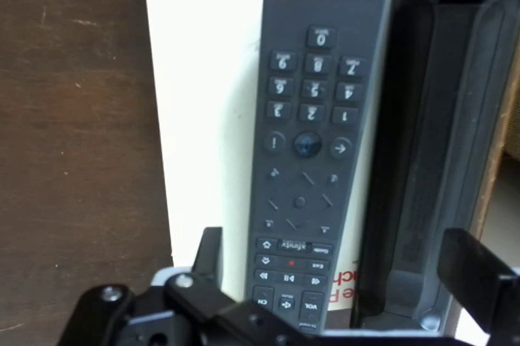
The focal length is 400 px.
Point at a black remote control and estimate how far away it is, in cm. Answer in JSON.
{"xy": [323, 34], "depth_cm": 15.1}
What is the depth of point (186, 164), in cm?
19.4
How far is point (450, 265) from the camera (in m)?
0.151
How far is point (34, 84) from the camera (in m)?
0.174
